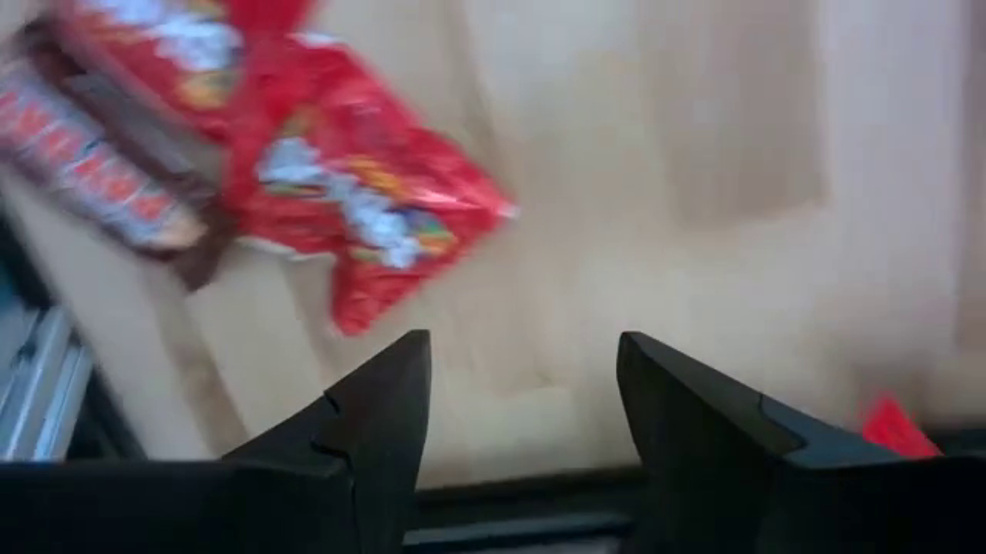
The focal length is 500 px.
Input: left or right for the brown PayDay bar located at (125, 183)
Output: Left.
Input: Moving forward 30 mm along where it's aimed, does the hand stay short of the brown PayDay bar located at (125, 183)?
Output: Yes.
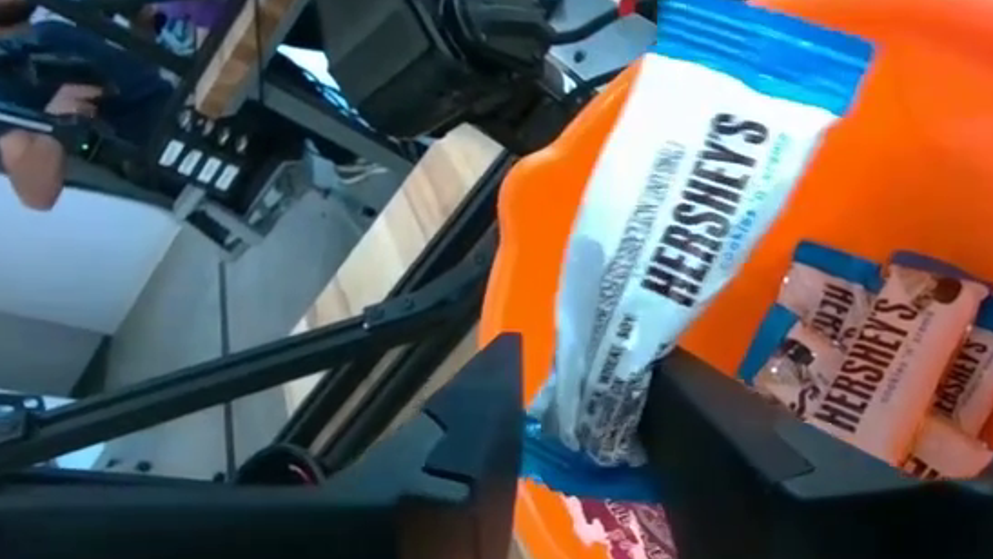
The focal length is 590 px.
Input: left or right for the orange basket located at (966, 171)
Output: Right.
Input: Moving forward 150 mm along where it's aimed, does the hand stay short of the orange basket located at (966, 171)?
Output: No.
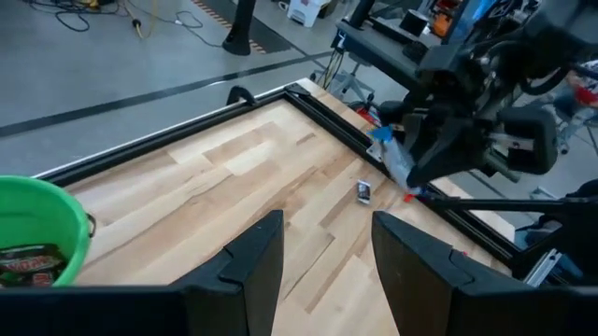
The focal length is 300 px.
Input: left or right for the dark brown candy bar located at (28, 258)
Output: Left.
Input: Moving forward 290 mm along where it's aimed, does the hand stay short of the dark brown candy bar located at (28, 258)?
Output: No.
